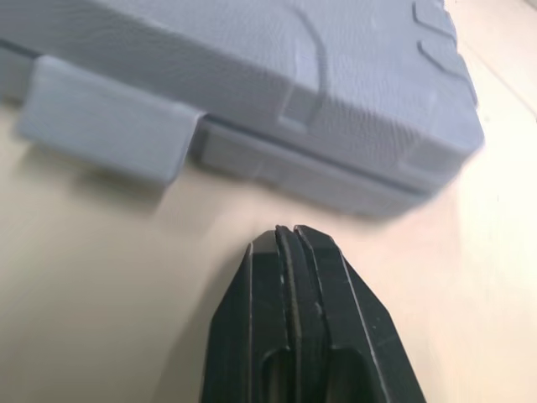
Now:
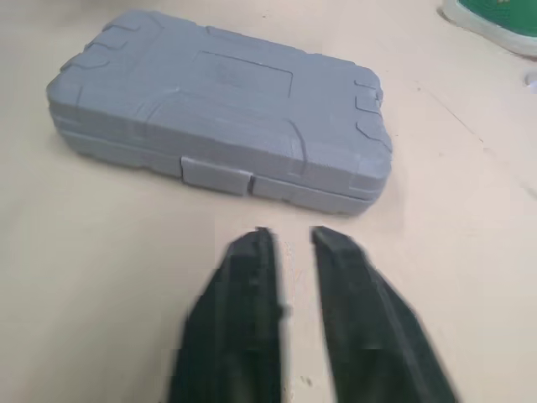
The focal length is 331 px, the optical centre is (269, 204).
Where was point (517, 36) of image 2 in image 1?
out of view
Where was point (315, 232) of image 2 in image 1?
on the gripper
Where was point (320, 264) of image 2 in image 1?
on the gripper
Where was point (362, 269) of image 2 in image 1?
on the gripper
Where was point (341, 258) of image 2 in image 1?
on the gripper
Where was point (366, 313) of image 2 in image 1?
on the gripper
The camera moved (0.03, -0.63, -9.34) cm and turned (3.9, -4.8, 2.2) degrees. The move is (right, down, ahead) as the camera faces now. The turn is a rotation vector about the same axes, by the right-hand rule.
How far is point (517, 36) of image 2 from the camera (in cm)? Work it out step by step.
In image 1: out of view, so can't triangulate
Depth by eye ≈ 46.3 cm
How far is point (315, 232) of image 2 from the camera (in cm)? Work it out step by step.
In image 1: it moves with the camera, so can't triangulate
Depth by eye ≈ 9.3 cm
